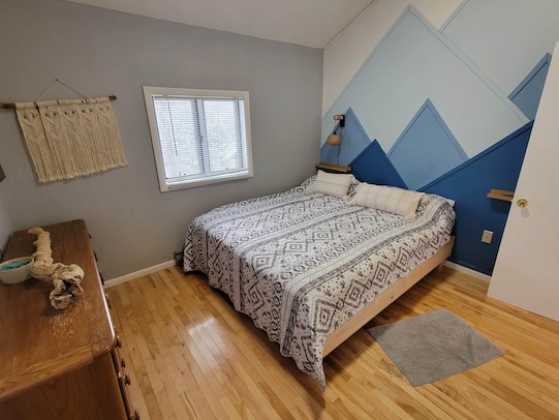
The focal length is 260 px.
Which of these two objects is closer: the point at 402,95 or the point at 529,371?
the point at 529,371

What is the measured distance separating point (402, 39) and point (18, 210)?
143 inches

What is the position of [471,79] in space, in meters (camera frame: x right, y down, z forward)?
(1.66, -1.12, 2.27)

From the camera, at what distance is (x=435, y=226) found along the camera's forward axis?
2.29 meters

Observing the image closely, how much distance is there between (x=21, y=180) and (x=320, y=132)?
10.3 feet

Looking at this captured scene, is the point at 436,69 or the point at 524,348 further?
the point at 436,69

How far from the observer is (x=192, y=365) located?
1667mm

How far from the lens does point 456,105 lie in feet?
7.85

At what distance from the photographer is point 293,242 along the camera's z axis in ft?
6.42

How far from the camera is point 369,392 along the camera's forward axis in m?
1.46

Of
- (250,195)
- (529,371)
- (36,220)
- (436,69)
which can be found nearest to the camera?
(529,371)

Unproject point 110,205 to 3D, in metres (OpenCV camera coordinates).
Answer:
(-1.48, -0.04, 2.31)

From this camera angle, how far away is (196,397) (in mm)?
1468

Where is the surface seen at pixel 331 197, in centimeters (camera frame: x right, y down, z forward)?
(62, -15, 312)

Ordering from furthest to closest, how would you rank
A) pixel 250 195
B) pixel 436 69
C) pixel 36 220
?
pixel 250 195
pixel 436 69
pixel 36 220

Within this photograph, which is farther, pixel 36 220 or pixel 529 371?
pixel 36 220

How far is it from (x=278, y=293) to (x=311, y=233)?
27.2 inches

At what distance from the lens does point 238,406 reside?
4.65ft

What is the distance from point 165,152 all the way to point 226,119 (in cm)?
74

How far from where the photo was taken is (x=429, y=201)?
2.53m

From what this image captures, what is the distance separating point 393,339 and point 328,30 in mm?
3219

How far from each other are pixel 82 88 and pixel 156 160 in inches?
28.5

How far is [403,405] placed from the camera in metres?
1.39
